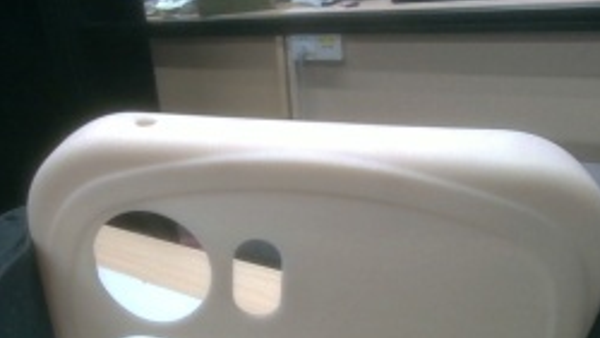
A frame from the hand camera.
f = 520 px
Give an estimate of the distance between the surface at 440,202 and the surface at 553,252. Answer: roughly 1.6 cm
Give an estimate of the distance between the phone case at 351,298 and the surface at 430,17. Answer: roughly 150.1 cm
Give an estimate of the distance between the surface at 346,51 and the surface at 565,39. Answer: roughly 58.5 cm
